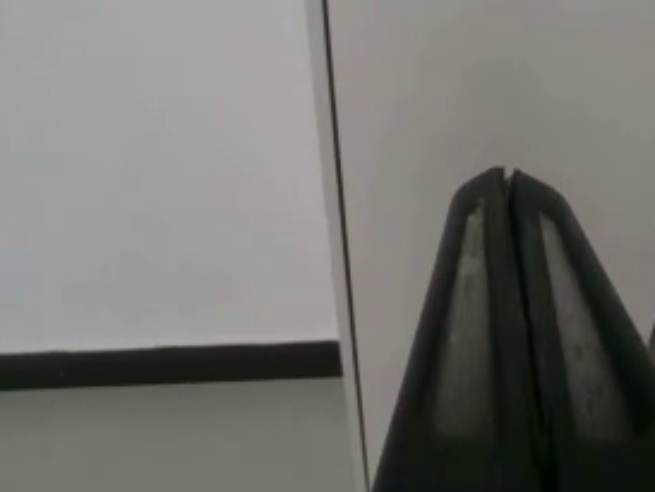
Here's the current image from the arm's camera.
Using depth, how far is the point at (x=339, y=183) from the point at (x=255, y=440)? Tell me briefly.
About 0.677 m.
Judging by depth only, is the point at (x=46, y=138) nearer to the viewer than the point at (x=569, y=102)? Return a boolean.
False
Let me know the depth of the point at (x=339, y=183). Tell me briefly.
0.540 m, roughly.
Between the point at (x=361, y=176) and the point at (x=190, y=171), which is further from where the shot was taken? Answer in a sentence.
My answer is the point at (x=190, y=171).
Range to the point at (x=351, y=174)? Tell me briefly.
Depth: 0.538 m.
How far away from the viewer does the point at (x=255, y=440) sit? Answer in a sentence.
The depth is 1.129 m.
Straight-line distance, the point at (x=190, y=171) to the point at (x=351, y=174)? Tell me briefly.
Straight line: 0.442 m.
